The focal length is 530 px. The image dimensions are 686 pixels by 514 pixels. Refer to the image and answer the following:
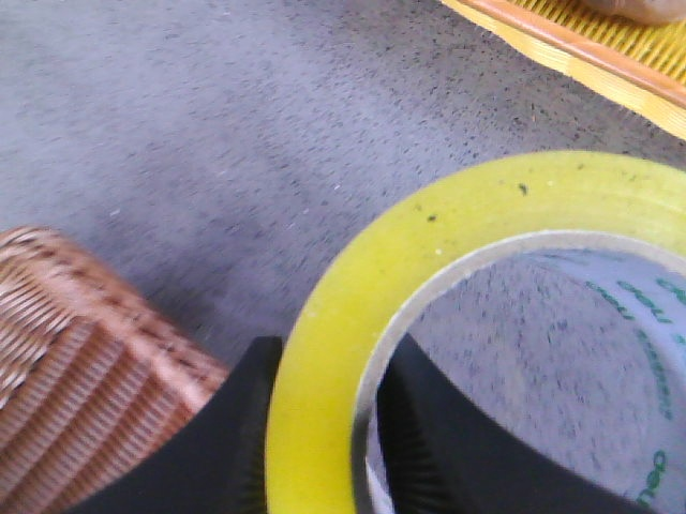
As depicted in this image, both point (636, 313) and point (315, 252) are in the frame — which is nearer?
point (636, 313)

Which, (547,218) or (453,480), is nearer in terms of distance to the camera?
(453,480)

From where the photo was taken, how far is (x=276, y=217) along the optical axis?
1.030ft

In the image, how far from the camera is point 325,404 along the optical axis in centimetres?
8.7

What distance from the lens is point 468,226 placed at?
89 millimetres

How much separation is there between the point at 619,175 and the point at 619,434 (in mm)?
219

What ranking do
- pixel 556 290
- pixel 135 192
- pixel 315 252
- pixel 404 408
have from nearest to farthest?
pixel 404 408 < pixel 556 290 < pixel 315 252 < pixel 135 192

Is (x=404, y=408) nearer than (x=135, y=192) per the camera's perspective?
Yes

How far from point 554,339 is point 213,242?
197 mm

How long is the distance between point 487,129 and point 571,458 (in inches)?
7.03

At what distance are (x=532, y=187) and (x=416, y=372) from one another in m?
0.04

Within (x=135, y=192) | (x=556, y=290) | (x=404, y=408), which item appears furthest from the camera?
(x=135, y=192)

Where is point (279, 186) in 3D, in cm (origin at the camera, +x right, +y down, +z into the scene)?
(-3.9, -2.9, 31.8)

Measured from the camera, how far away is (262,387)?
89 millimetres

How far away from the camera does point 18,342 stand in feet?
0.91

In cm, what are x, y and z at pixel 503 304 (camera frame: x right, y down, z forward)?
(8.4, 3.7, 28.0)

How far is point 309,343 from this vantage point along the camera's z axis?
8.8 cm

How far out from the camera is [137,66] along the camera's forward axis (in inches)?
13.93

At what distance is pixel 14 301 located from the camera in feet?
0.87

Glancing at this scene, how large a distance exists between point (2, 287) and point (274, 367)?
0.22 meters

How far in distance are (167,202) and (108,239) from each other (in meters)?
0.04

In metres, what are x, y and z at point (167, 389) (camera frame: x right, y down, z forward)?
(-0.093, 0.081, 0.281)

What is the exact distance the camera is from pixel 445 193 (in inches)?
3.56
